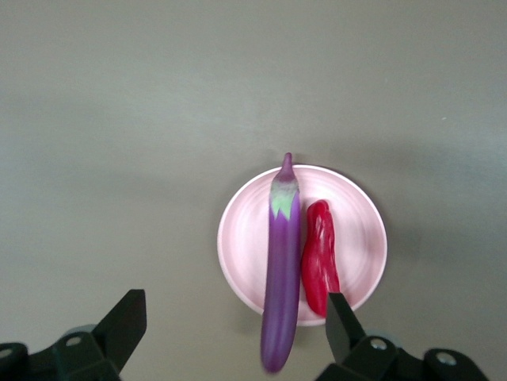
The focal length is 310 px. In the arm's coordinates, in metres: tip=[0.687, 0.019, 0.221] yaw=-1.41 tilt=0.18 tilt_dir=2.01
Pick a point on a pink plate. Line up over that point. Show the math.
Pink plate: pixel (361, 241)
Going straight down, the gripper lands at: (274, 228)
Gap right in the picture ≈ 0.098 m
Gap up in the picture ≈ -0.025 m
Picture right, in the arm's axes = (cos(yaw), sin(yaw)) = (cos(-1.41), sin(-1.41)) = (0.160, -0.987)
Picture up, in the arm's axes = (-sin(yaw), cos(yaw)) = (0.987, 0.160)
Move = gap right × picture right + gap up × picture up = 0.098 × (0.160, -0.987) + (-0.025) × (0.987, 0.160) = (-0.009, -0.101) m
New position = tip + move = (0.687, 0.019) + (-0.009, -0.101) = (0.678, -0.082) m
Length of the move = √((-0.009)² + (-0.101)²) = 0.101 m
Lined up before moving (within 0.02 m)? 0.101 ≥ 0.02, so no
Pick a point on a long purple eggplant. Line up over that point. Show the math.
Long purple eggplant: pixel (283, 250)
Going straight down, the gripper lands at: (274, 228)
Gap right in the picture ≈ 0.009 m
Gap up in the picture ≈ -0.024 m
Picture right, in the arm's axes = (cos(yaw), sin(yaw)) = (cos(-1.41), sin(-1.41)) = (0.160, -0.987)
Picture up, in the arm's axes = (-sin(yaw), cos(yaw)) = (0.987, 0.160)
Move = gap right × picture right + gap up × picture up = 0.009 × (0.160, -0.987) + (-0.024) × (0.987, 0.160) = (-0.022, -0.013) m
New position = tip + move = (0.687, 0.019) + (-0.022, -0.013) = (0.665, 0.006) m
Length of the move = √((-0.022)² + (-0.013)²) = 0.026 m
Lined up before moving (within 0.02 m)? 0.026 ≥ 0.02, so no
